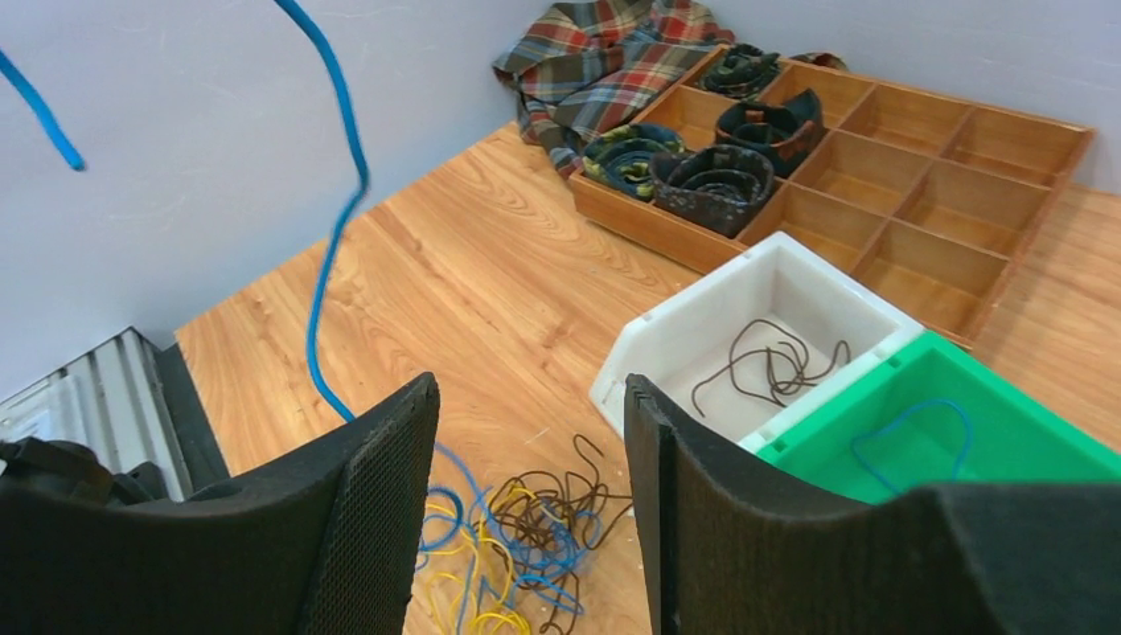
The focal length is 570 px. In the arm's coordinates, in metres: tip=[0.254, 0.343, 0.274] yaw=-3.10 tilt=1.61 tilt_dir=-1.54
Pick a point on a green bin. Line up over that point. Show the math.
Green bin: pixel (1031, 437)
Going straight down, the gripper lands: below the picture
Error right in the picture ≈ 0.231 m
Error up in the picture ≈ 0.070 m
Picture right, in the arm's axes = (cos(yaw), sin(yaw)) = (cos(-3.10), sin(-3.10)) = (-0.999, -0.042)
Picture up, in the arm's axes = (-sin(yaw), cos(yaw)) = (0.042, -0.999)
Move = error right × picture right + error up × picture up = 0.231 × (-0.999, -0.042) + 0.070 × (0.042, -0.999) = (-0.228, -0.080) m
Goal = tip + move = (0.254, 0.343) + (-0.228, -0.080) = (0.026, 0.263) m
Length of the move = √((-0.228)² + (-0.080)²) = 0.242 m
Lined up before the move (within 0.02 m)? 0.242 ≥ 0.02, so no
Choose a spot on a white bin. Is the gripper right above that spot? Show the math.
White bin: pixel (674, 331)
Going straight down, the gripper lands: below the picture
Error right in the picture ≈ 0.056 m
Error up in the picture ≈ 0.181 m
Picture right, in the arm's axes = (cos(yaw), sin(yaw)) = (cos(-3.10), sin(-3.10)) = (-0.999, -0.042)
Picture up, in the arm's axes = (-sin(yaw), cos(yaw)) = (0.042, -0.999)
Move = error right × picture right + error up × picture up = 0.056 × (-0.999, -0.042) + 0.181 × (0.042, -0.999) = (-0.048, -0.183) m
Goal = tip + move = (0.254, 0.343) + (-0.048, -0.183) = (0.206, 0.160) m
Length of the move = √((-0.048)² + (-0.183)²) = 0.189 m
Lined up (within 0.02 m)? 0.189 ≥ 0.02, so no
